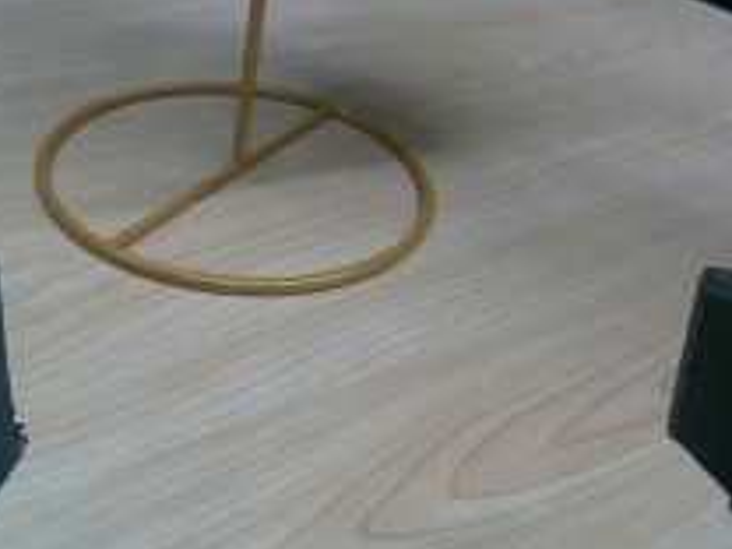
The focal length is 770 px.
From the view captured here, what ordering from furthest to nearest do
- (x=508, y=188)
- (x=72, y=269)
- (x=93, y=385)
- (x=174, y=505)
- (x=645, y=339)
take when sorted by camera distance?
(x=508, y=188)
(x=645, y=339)
(x=72, y=269)
(x=93, y=385)
(x=174, y=505)

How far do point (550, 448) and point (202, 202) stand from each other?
15.4cm

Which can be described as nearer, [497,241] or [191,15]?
[497,241]

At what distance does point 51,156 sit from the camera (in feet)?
0.953

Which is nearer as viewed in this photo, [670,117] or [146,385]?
[146,385]

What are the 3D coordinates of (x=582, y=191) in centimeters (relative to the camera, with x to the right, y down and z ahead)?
(9.4, -3.7, 35.3)

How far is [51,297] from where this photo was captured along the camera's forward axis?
231 millimetres

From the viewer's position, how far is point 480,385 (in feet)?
0.778

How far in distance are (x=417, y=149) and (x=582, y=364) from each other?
5.60 inches

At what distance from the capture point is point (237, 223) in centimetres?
28.3

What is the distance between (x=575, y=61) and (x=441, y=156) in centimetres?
18.4

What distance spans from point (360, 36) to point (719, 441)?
414mm

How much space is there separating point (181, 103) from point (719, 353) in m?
0.308

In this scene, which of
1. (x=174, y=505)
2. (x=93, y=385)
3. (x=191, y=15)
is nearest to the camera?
(x=174, y=505)

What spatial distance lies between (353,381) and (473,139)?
186 mm

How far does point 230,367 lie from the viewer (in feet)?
0.730

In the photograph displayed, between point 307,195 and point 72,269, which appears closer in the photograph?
point 72,269

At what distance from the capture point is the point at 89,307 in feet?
0.757

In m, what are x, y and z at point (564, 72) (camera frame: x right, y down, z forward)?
(0.117, -0.121, 0.476)

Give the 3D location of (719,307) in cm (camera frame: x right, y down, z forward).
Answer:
(3.9, 0.4, 9.1)

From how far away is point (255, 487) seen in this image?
0.190 metres

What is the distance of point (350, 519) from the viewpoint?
7.44 inches

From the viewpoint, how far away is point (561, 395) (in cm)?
24.0
